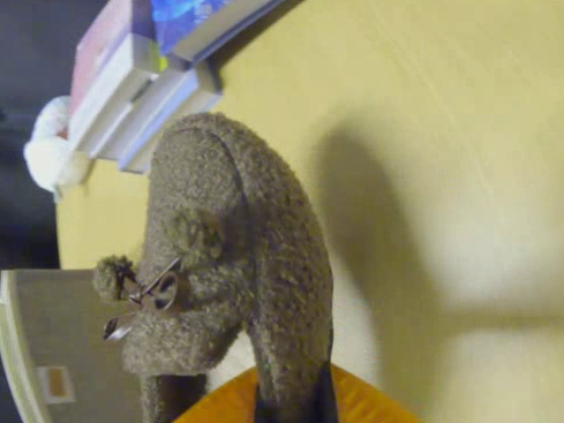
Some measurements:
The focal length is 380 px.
Distance from camera to the spot at pixel (296, 51): does it exceed 150 mm?
Answer:
yes
Please estimate how far the spot at pixel (302, 0) lies from the spot at pixel (296, 51). Measure in mm.
Answer:
68
Is the separation between the spot at pixel (395, 248) and the camera under 200 mm?
Answer:
no
What's the z-distance of the spot at pixel (302, 0) from the camera, in mm?
Answer:
307
From the camera's point of view, is the spot at pixel (467, 285) more than 470 mm away?
Answer:
no
Tell me the distance from the camera to the spot at pixel (307, 181). Measure in mm.
Answer:
291
